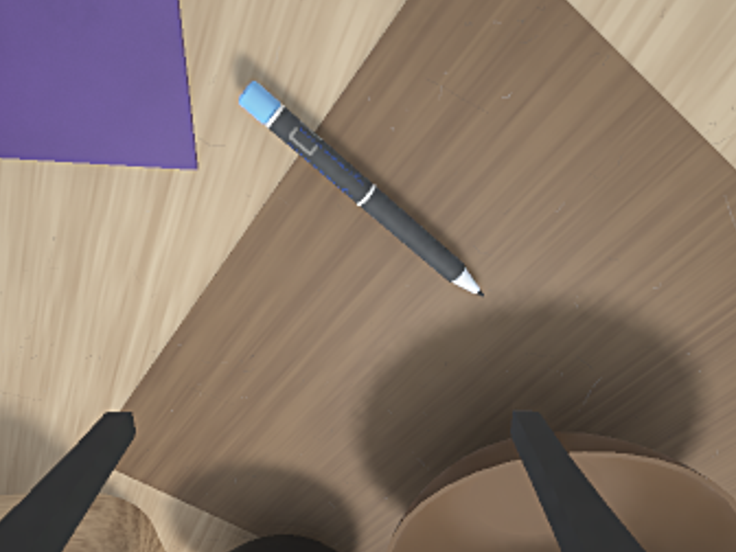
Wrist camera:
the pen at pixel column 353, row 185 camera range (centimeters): 19.9
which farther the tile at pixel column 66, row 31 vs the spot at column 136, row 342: spot at column 136, row 342
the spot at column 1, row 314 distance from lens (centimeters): 24.8
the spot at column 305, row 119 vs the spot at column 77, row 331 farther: spot at column 77, row 331
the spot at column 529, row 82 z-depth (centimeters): 18.9
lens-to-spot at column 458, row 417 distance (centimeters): 27.5
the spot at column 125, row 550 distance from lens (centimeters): 30.3
